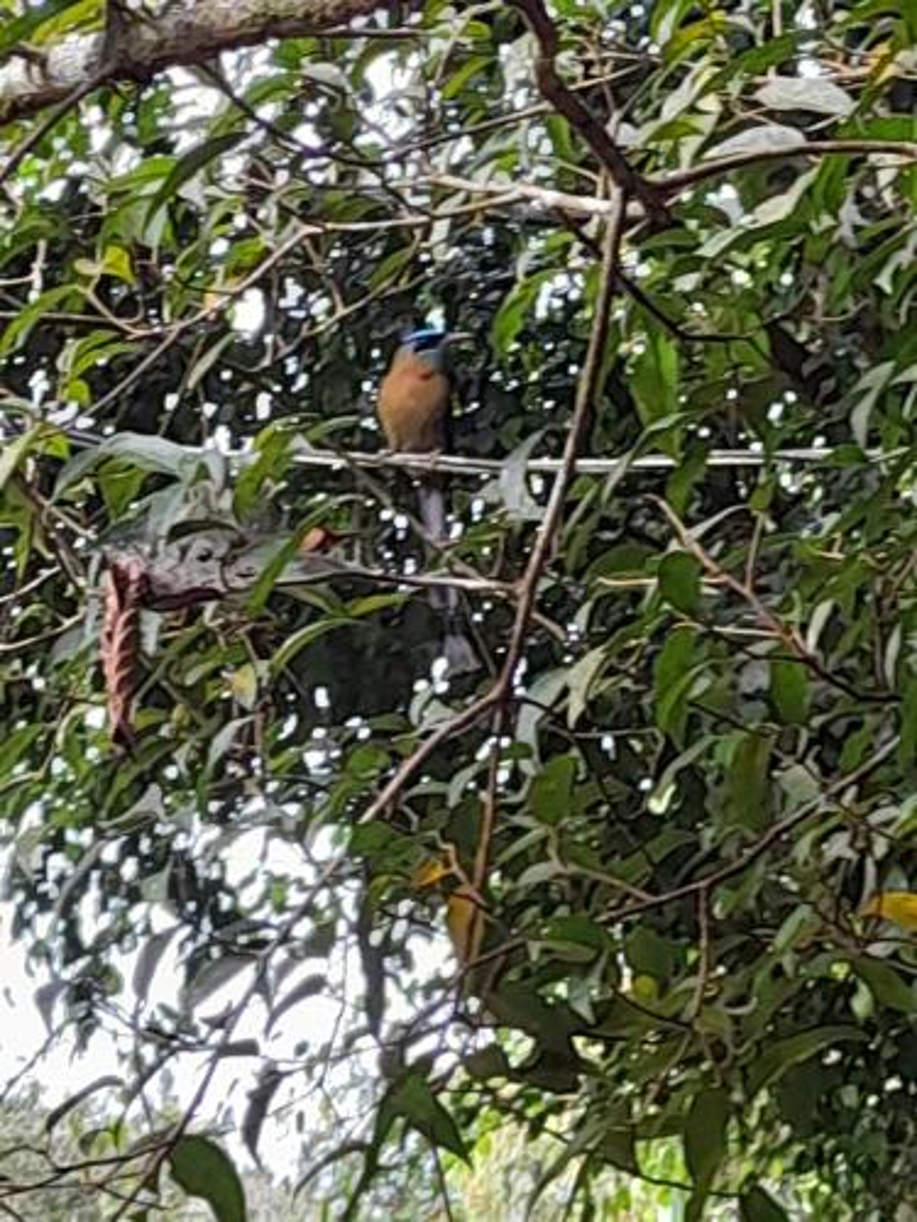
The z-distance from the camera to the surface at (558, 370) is 361 centimetres.
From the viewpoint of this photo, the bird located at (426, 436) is 360 centimetres away.
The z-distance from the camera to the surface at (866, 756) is 264 centimetres.
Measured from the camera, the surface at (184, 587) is 253 centimetres away.
